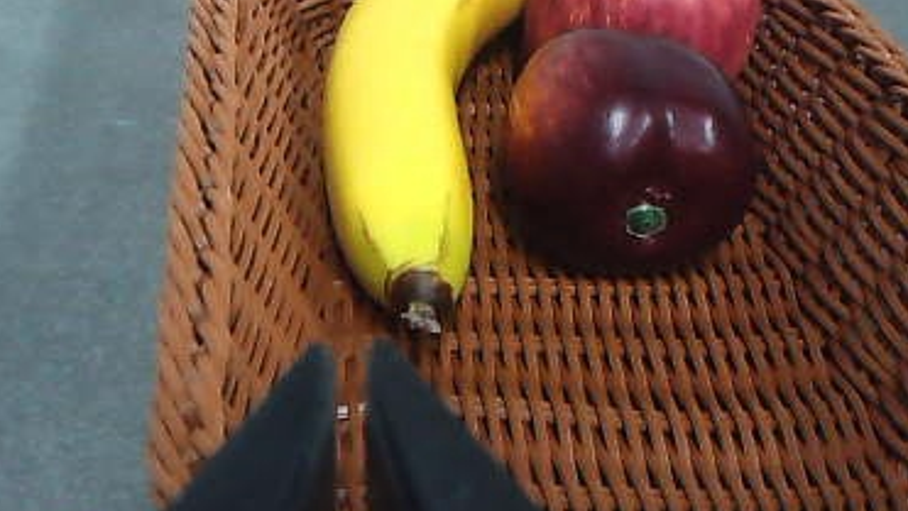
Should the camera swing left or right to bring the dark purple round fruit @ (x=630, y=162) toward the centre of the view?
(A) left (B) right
(B) right
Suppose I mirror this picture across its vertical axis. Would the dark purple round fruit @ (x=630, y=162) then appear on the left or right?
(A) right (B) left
(B) left
